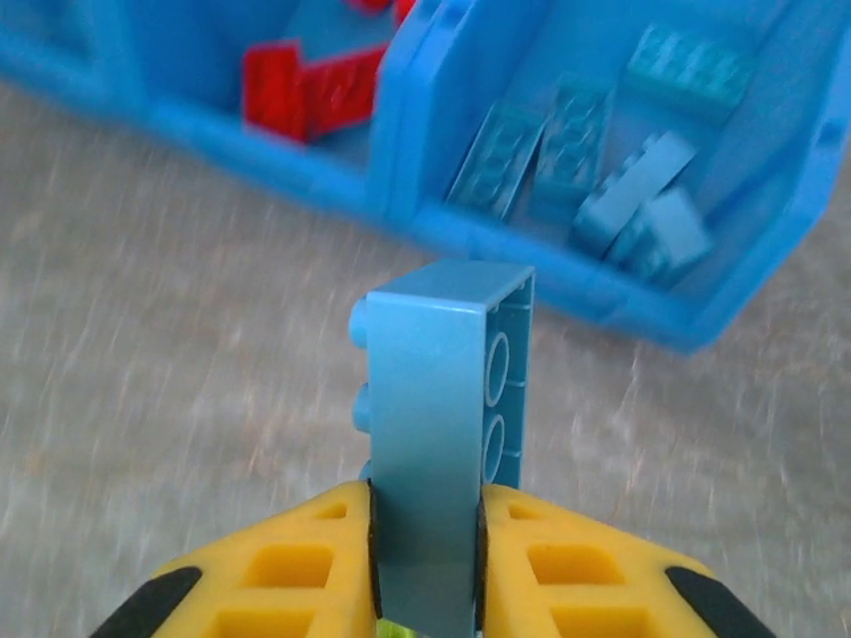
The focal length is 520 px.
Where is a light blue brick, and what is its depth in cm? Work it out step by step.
Position in the image: (488, 182)
Opposite edges: (470, 149), (526, 170)
Size in pixels = sqrt((526 - 470)**2 + (170 - 149)**2) = 60 px
Physical size ~ 3.3 cm
Depth = focal length * physical size / size in pixels = 520 * 3.3 / 60 = 28.6 cm
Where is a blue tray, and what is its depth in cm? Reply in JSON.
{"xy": [152, 65], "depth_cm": 25.6}
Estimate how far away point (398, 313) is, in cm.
7.9
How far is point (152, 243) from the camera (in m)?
0.31
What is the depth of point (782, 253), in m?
0.18
